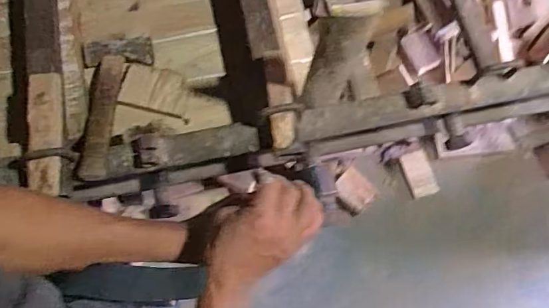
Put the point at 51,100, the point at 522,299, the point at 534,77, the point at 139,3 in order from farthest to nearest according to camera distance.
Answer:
1. the point at 522,299
2. the point at 139,3
3. the point at 534,77
4. the point at 51,100

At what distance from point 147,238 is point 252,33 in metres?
0.428

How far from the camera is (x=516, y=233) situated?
1524 mm

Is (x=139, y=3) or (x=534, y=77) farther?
(x=139, y=3)

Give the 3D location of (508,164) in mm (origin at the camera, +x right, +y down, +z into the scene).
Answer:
(787, 37, 1589)

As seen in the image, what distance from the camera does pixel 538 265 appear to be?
148.7 centimetres

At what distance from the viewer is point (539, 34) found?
62.26 inches

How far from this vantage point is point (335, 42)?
0.566m

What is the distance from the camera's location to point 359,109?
789mm

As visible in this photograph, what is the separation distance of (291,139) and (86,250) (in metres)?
0.350

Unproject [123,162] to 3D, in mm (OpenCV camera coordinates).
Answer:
(-240, 14, 751)

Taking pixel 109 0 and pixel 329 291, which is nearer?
pixel 109 0

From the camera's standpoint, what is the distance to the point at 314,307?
1.444 metres

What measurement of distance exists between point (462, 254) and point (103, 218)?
4.256ft

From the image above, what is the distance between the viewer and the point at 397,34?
62.58 inches

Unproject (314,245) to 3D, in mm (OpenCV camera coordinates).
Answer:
(128, 298, 1525)

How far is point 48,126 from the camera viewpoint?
2.321 feet

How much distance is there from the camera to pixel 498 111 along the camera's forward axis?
0.911m

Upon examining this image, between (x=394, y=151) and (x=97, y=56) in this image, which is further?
(x=394, y=151)

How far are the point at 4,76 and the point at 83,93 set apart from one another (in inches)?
7.30

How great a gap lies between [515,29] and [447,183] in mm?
586

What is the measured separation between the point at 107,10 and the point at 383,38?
1.004 metres

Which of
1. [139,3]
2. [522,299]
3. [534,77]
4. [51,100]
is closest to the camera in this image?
[51,100]
